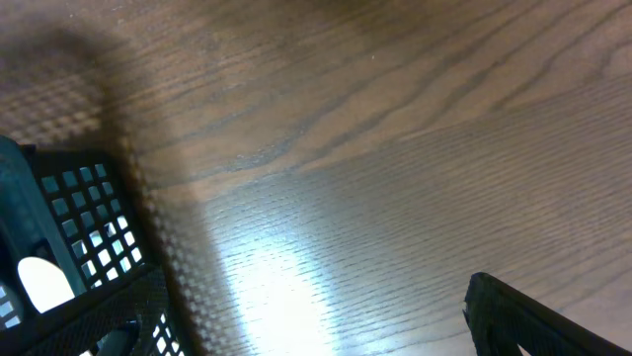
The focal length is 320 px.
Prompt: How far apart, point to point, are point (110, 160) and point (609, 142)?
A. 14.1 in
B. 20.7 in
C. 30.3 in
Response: A.

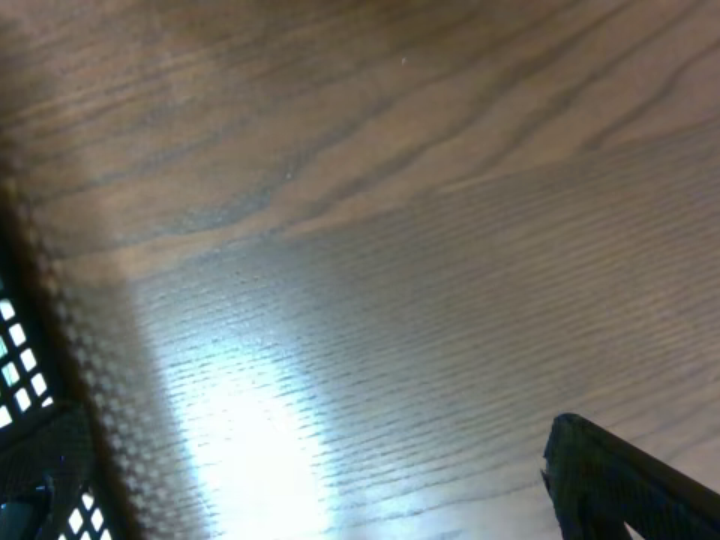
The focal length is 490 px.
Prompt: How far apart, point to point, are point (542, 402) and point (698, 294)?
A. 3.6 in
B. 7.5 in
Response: A.

